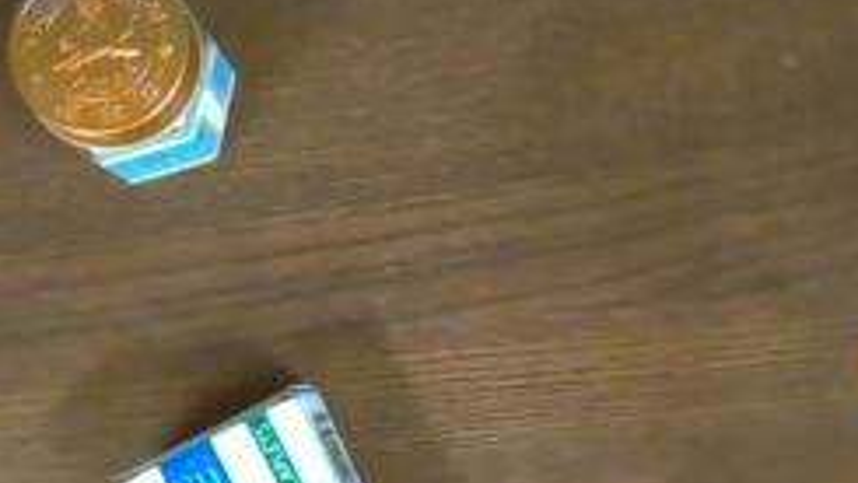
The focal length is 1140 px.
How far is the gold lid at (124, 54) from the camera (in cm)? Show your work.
Physical size ≈ 3.9 cm
Endpoints: (12, 54), (197, 54)
Size in the image = 197 - 12 = 185 px
Depth = focal length × physical size / size in the image = 1140 × 3.9 / 185 = 24.0 cm
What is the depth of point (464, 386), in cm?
29.0
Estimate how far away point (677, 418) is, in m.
0.292
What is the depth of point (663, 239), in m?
0.294
